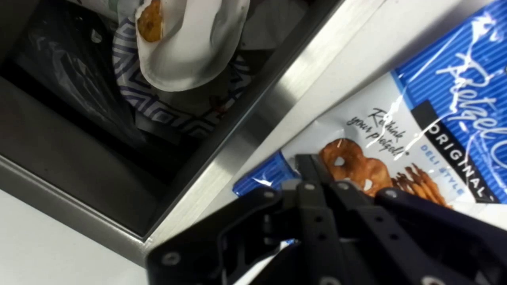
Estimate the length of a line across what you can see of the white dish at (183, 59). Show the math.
Actual size ~ 10.4 cm
Edge pixels: (137, 45), (237, 45)
Size in the image = 237 - 137 = 100 px
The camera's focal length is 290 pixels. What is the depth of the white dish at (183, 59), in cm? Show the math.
Distance from the camera = focal length * actual size / size in the image = 290 * 10.4 / 100 = 30.2 cm
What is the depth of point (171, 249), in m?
0.088
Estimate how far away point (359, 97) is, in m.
0.160
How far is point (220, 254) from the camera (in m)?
0.089
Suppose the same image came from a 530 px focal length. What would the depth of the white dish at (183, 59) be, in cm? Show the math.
Distance from the camera = focal length * actual size / size in the image = 530 * 10.4 / 100 = 55.1 cm
